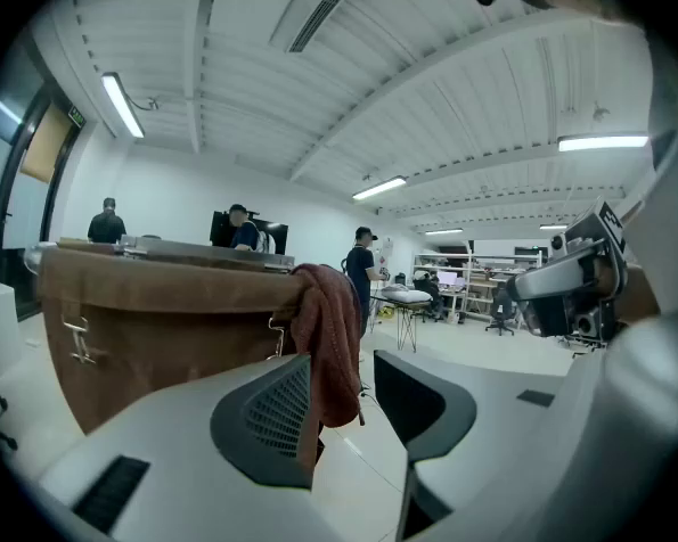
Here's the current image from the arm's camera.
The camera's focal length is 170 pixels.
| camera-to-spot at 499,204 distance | 2.9 m |
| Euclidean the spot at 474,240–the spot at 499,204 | 2.2 m |
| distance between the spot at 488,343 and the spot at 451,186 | 3.4 m |
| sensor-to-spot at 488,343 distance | 2.6 m |
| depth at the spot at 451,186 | 3.0 m |
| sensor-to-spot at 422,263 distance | 5.3 m |
